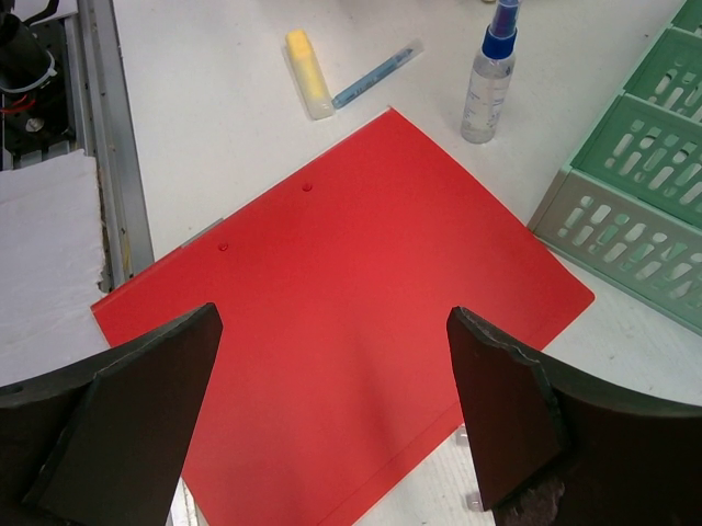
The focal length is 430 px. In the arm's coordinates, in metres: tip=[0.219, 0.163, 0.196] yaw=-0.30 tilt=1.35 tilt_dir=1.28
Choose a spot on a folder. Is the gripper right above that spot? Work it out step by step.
Folder: pixel (341, 318)
Where the gripper would land: (358, 402)
Error right in the picture ≈ -0.012 m
Error up in the picture ≈ 0.062 m
Picture right, in the arm's axes = (cos(yaw), sin(yaw)) = (cos(-0.30), sin(-0.30)) = (0.955, -0.296)
Picture up, in the arm's axes = (-sin(yaw), cos(yaw)) = (0.296, 0.955)
Move = error right * picture right + error up * picture up = -0.012 * (0.955, -0.296) + 0.062 * (0.296, 0.955) = (0.007, 0.063) m
Goal = tip + move = (0.219, 0.163) + (0.007, 0.063) = (0.226, 0.226) m
Distance to move = sqrt(0.007^2 + 0.063^2) = 0.063 m
Lined up (within 0.02 m)? 0.063 >= 0.02, so no
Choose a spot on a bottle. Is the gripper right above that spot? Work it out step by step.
Bottle: pixel (487, 71)
Where the gripper would land: (358, 402)
Error right in the picture ≈ 0.105 m
Error up in the picture ≈ 0.232 m
Picture right, in the arm's axes = (cos(yaw), sin(yaw)) = (cos(-0.30), sin(-0.30)) = (0.955, -0.296)
Picture up, in the arm's axes = (-sin(yaw), cos(yaw)) = (0.296, 0.955)
Move = error right * picture right + error up * picture up = 0.105 * (0.955, -0.296) + 0.232 * (0.296, 0.955) = (0.169, 0.190) m
Goal = tip + move = (0.219, 0.163) + (0.169, 0.190) = (0.388, 0.353) m
Distance to move = sqrt(0.169^2 + 0.190^2) = 0.254 m
Lined up (within 0.02 m)? 0.254 >= 0.02, so no
